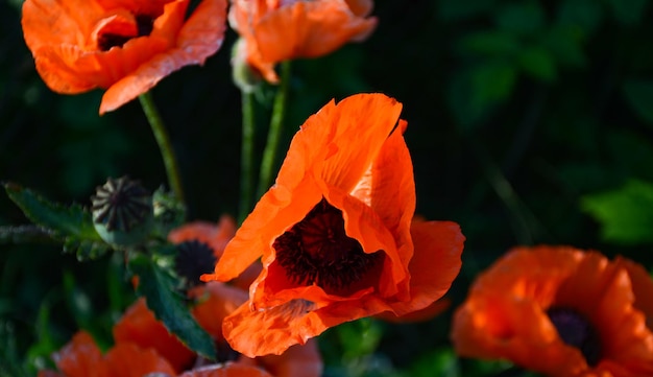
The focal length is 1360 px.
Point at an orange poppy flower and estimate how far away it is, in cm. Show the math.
Pixel: (338, 232)
Endpoints: (257, 355), (401, 104)
Apparent size = √((401 - 257)² + (355 - 104)²) = 289 px
Physical size ≈ 10.4 cm
Depth = focal length × physical size / apparent size = 1360 × 10.4 / 289 = 48.9 cm
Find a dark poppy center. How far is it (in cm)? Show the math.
Pixel: (322, 251)
Endpoints: (281, 235), (370, 268)
Apparent size = √((370 - 281)² + (268 - 235)²) = 95 px
Physical size ≈ 3.7 cm
Depth = focal length × physical size / apparent size = 1360 × 3.7 / 95 = 53.0 cm
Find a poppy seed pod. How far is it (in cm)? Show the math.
Pixel: (122, 212)
Endpoints: (115, 180), (129, 244)
Apparent size = √((129 - 115)² + (244 - 180)²) = 66 px
Physical size ≈ 2.6 cm
Depth = focal length × physical size / apparent size = 1360 × 2.6 / 66 = 53.6 cm
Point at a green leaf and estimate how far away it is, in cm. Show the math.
Pixel: (170, 305)
Endpoints: (135, 257), (211, 358)
Apparent size = √((211 - 135)² + (358 - 257)²) = 126 px
Physical size ≈ 4.8 cm
Depth = focal length × physical size / apparent size = 1360 × 4.8 / 126 = 51.8 cm
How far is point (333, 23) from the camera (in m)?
0.564
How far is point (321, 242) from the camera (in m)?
0.525
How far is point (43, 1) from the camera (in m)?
0.530
